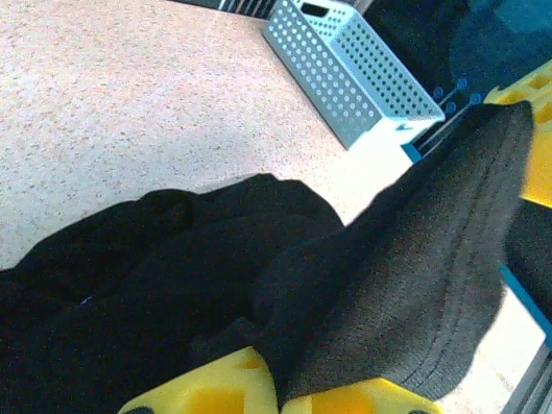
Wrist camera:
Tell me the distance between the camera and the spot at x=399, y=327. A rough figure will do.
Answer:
0.08 metres
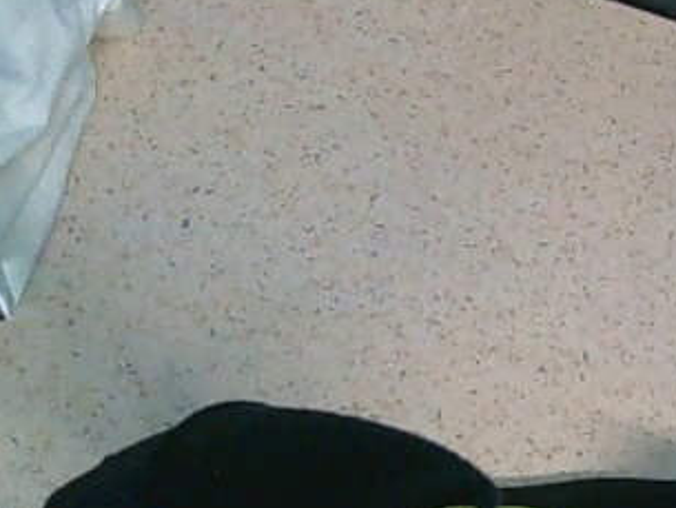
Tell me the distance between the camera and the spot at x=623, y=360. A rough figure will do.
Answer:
0.44 metres
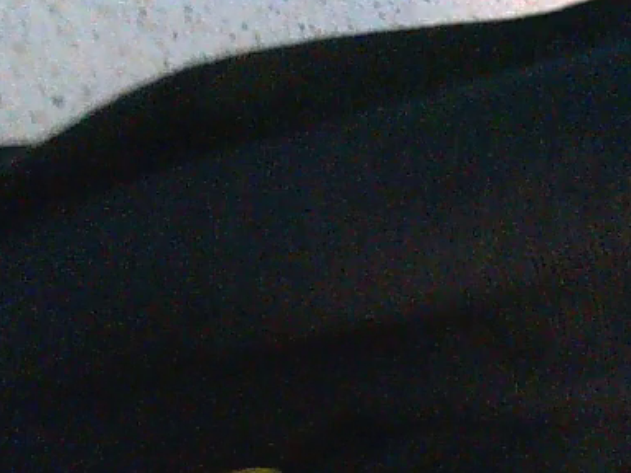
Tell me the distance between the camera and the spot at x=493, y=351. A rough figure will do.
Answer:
0.07 metres
